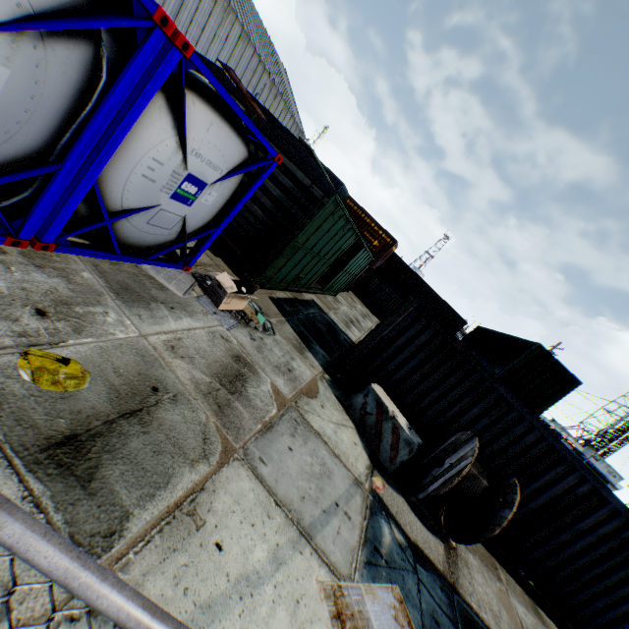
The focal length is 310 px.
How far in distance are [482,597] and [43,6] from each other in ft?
32.0

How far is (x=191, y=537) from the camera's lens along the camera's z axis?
273 centimetres

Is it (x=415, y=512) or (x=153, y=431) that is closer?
(x=153, y=431)

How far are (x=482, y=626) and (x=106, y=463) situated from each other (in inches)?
245

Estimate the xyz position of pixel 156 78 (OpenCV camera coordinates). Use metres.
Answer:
(-1.71, -2.56, 3.40)

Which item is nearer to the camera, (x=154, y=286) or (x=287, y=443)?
(x=287, y=443)

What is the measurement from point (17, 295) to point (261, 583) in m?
3.72

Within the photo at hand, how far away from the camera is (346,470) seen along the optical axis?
5480 millimetres

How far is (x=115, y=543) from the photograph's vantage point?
90.5 inches

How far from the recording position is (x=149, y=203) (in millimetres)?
4648

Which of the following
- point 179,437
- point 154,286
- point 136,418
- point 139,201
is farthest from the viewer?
point 154,286

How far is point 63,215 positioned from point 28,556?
170 inches

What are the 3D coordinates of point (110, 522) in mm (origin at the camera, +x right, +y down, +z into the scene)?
(-1540, 1570, 2375)

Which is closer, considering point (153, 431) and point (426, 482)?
point (153, 431)

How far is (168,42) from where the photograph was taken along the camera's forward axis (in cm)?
330

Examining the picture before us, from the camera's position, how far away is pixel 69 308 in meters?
3.60

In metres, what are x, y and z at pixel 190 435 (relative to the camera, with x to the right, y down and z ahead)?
(-1.40, 1.36, 3.53)

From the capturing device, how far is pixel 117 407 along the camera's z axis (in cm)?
312

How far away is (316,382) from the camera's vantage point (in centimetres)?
745

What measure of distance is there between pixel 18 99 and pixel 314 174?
249 inches

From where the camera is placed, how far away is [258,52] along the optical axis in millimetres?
37562

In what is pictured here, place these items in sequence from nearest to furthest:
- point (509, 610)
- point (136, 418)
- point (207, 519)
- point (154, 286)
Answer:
point (207, 519), point (136, 418), point (154, 286), point (509, 610)

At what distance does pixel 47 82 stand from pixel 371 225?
24.5 meters
